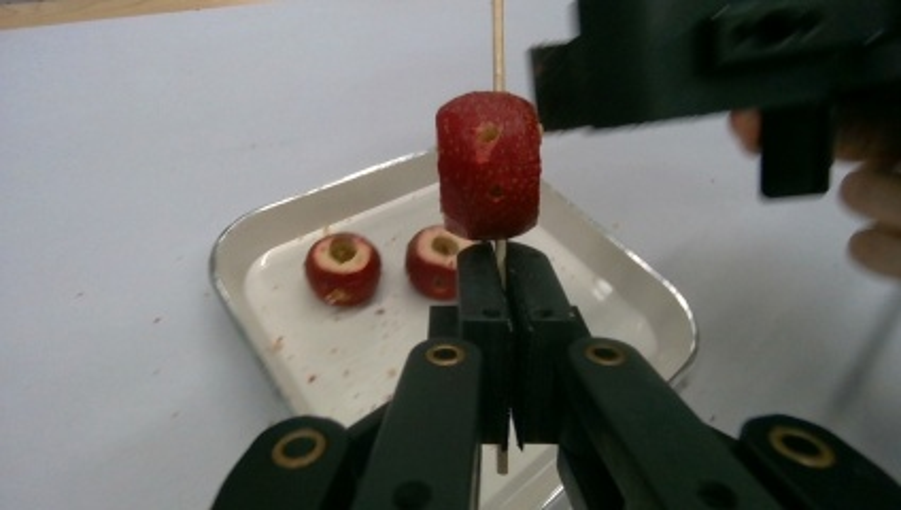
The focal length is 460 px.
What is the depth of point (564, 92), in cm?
12.3
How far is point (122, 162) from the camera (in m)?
0.221
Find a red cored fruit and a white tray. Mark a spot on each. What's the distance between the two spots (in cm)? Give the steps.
Red cored fruit: at (343, 264), depth ≈ 17.3 cm
White tray: at (330, 349), depth ≈ 16.8 cm
Difference in the image plane ≈ 3.1 cm
Depth difference = 17.3 - 16.8 = 0.5 cm
Total distance = √(difference in the image plane² + depth difference²) = √(3.1² + 0.5²) = 3.1 cm
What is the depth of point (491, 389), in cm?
7.3
